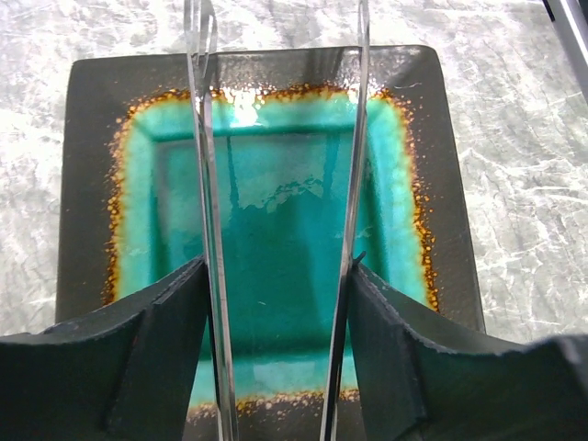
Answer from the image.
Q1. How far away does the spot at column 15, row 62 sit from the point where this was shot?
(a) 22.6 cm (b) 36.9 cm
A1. a

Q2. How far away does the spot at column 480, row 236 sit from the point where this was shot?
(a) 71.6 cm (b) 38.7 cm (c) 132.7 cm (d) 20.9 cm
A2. d

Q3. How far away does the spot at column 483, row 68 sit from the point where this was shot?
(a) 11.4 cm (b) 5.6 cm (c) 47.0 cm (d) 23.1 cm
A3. d

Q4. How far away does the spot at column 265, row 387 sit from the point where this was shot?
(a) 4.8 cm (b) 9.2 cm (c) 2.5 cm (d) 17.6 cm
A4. d

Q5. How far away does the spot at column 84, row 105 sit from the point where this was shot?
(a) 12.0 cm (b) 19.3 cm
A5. b

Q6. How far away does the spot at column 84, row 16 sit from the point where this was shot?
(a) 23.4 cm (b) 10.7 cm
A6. a

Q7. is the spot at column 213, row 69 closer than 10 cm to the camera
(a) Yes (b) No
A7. b

